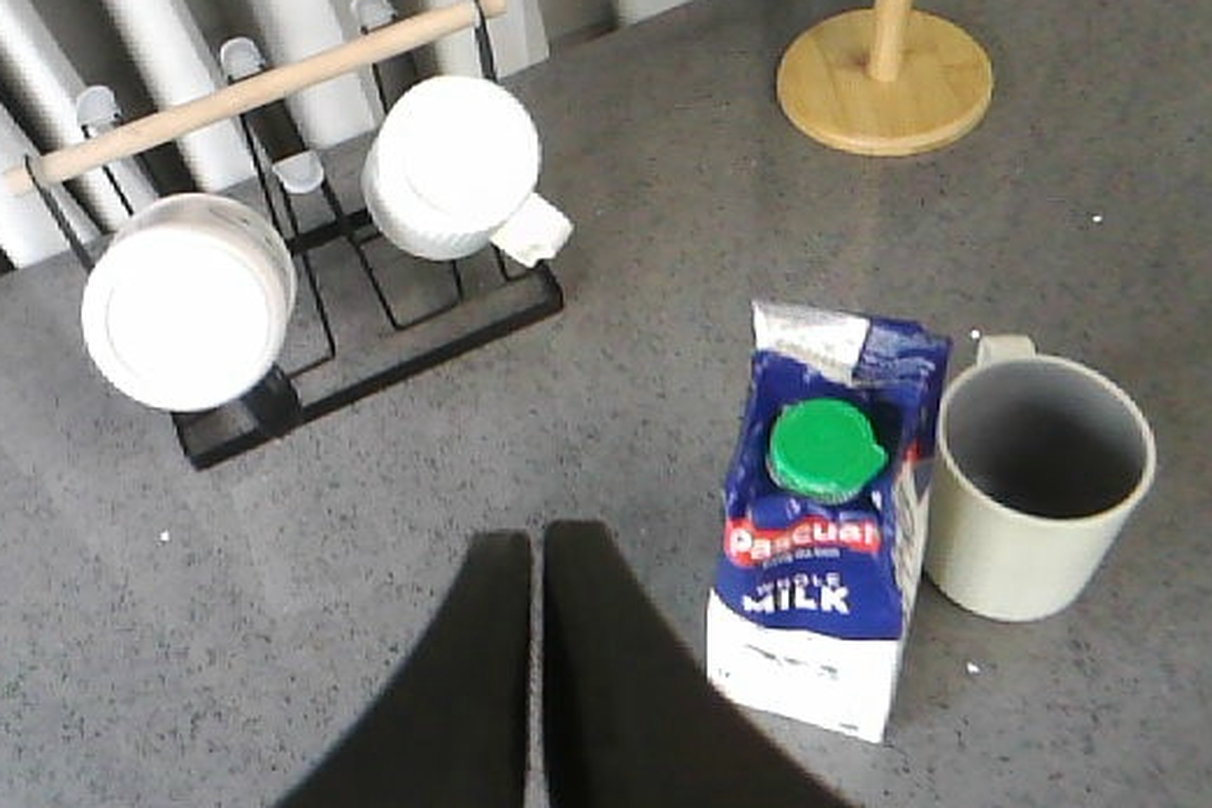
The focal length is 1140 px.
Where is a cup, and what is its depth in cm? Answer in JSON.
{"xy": [1045, 452], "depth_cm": 51.4}
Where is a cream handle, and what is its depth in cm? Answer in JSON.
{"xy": [401, 36], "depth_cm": 55.4}
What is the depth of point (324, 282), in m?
0.693
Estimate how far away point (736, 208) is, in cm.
69.5
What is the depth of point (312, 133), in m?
0.763
